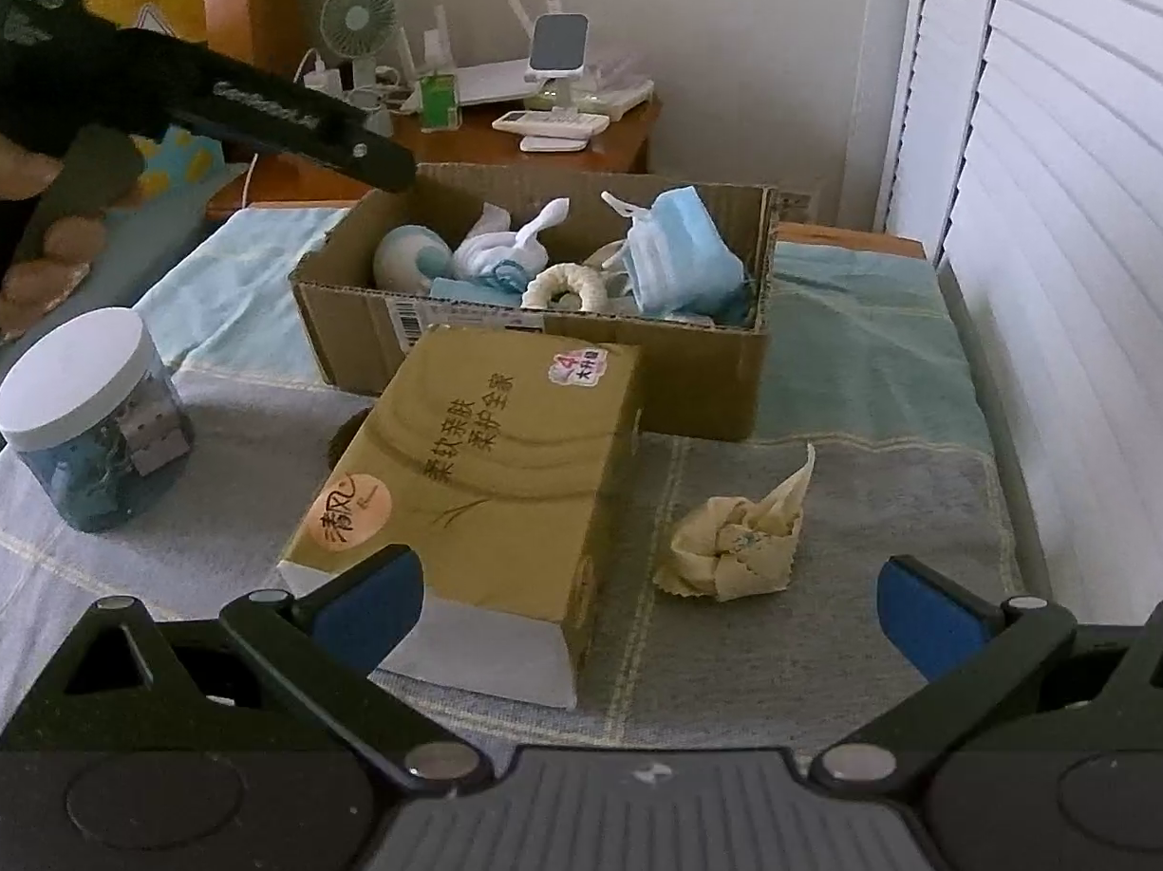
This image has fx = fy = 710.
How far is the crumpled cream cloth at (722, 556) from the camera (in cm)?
25.7
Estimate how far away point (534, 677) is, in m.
0.207
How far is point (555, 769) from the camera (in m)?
0.056
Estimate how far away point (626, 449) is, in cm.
26.6
